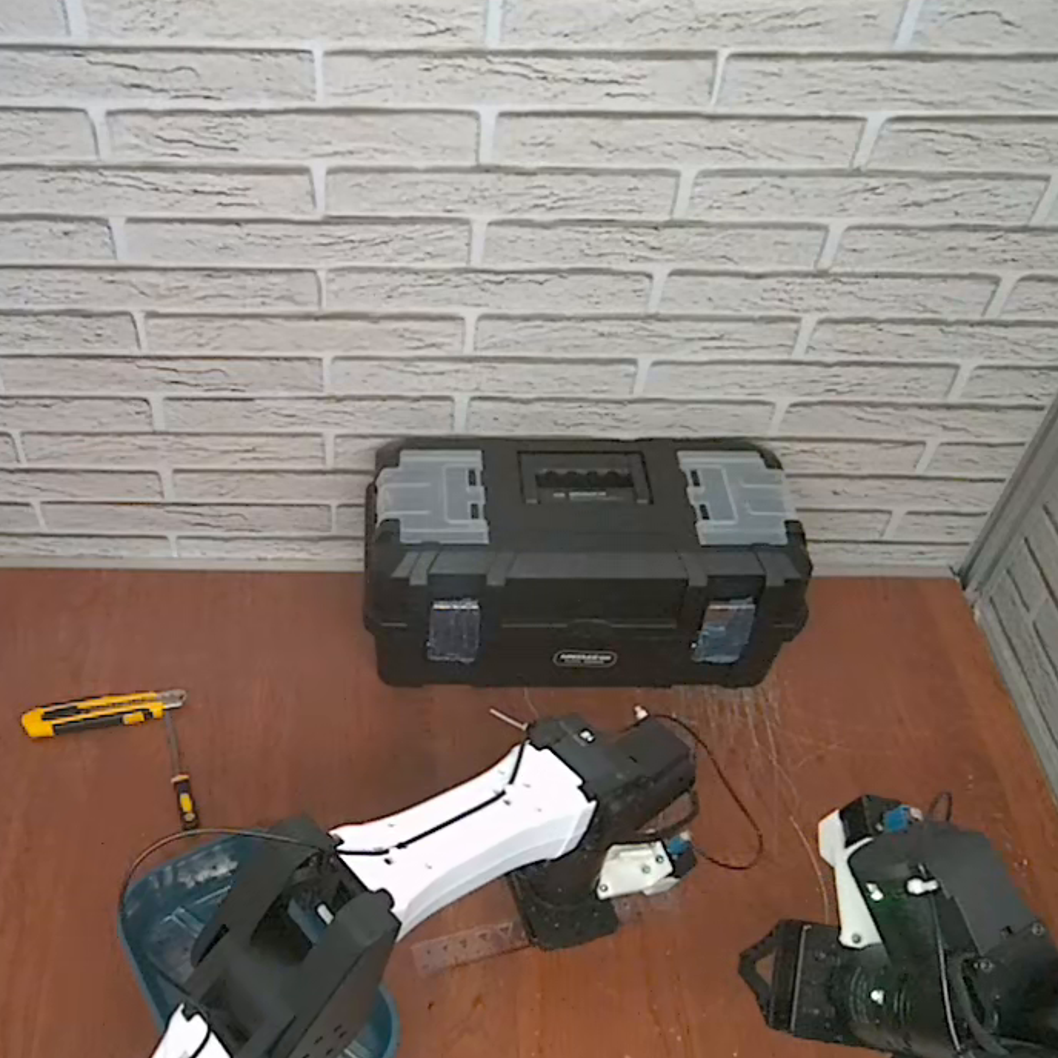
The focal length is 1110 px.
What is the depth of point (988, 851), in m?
0.538
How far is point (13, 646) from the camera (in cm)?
116.5
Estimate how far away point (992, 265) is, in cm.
99.2
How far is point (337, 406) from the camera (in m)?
1.111
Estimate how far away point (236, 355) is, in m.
1.065
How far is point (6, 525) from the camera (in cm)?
123.0
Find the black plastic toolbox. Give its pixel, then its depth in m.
(569, 560), 0.995 m
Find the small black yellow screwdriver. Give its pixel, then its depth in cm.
(188, 805), 102.2 cm
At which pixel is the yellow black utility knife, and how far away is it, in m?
(109, 708), 1.111 m
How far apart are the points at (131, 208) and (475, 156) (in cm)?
29.5
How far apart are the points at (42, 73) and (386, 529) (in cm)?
45.5
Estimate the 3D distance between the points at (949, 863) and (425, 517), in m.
0.602
